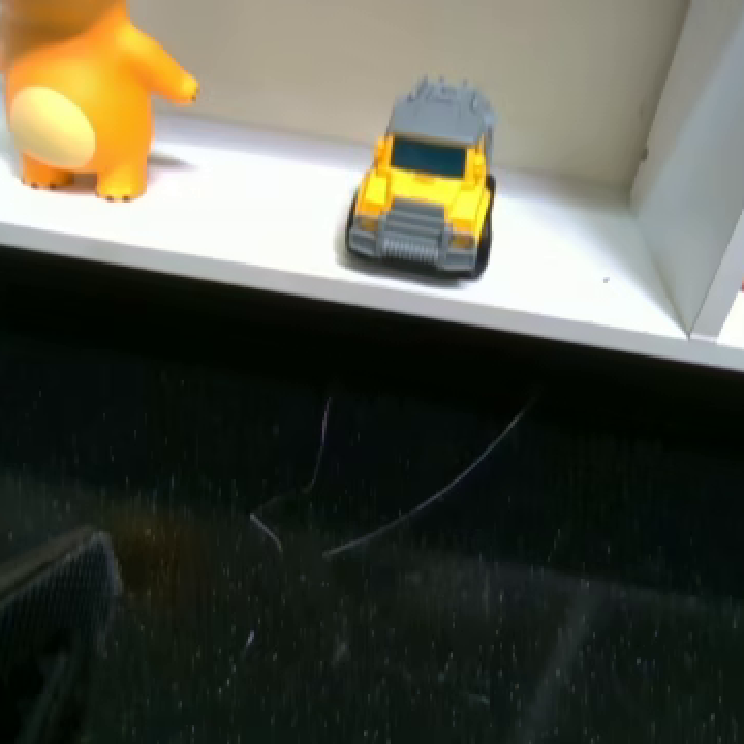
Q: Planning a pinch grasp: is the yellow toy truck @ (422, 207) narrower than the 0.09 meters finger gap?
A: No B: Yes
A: B
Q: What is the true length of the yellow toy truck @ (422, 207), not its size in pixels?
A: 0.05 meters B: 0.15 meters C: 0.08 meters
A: C
